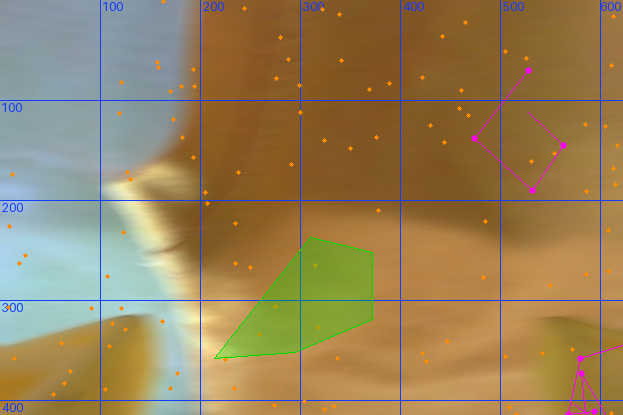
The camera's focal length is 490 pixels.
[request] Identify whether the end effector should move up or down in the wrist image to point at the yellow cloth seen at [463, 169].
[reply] Up
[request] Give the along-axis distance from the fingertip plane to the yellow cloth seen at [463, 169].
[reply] Approx. 30 mm
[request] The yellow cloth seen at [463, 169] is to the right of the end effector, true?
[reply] Yes
